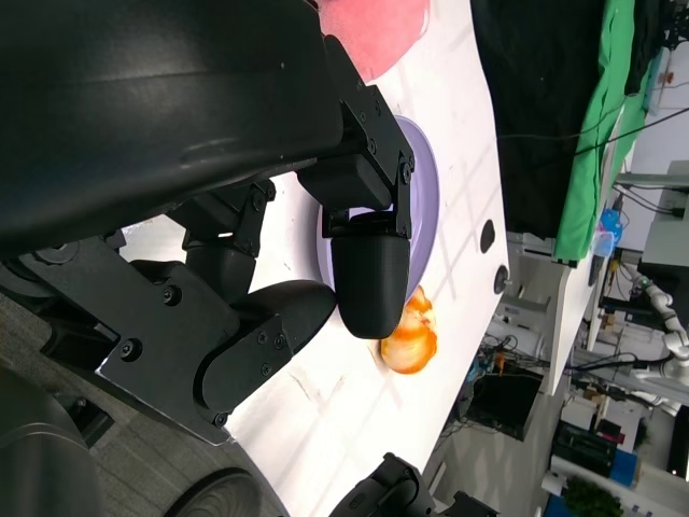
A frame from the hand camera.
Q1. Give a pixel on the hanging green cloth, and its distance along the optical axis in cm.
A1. <603, 120>, 85.9 cm

